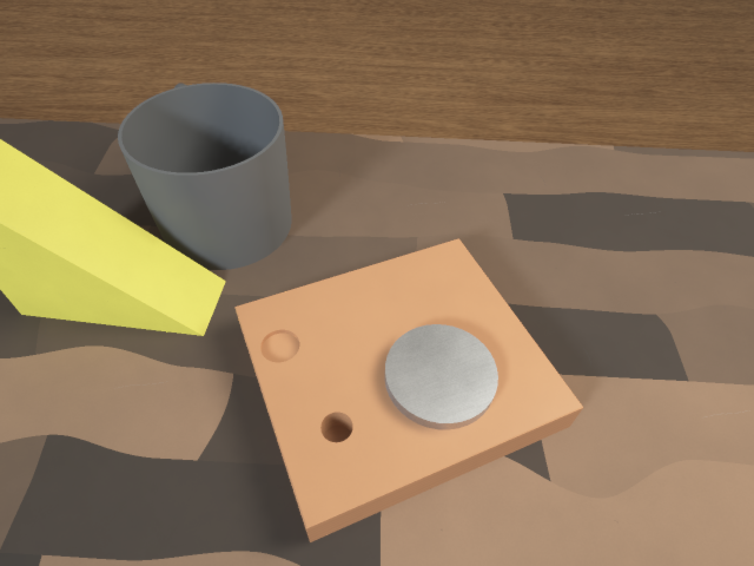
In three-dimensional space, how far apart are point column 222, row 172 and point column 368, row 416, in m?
0.14 metres.
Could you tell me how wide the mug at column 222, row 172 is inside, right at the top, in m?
0.09 metres.
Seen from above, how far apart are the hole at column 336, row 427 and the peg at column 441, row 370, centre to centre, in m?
0.06 metres.
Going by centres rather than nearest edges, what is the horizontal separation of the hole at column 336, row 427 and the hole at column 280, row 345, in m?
0.05 metres.
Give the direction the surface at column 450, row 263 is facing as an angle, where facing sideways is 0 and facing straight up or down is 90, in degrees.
90 deg.
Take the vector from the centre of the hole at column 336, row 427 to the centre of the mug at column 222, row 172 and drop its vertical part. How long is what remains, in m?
0.17 metres.
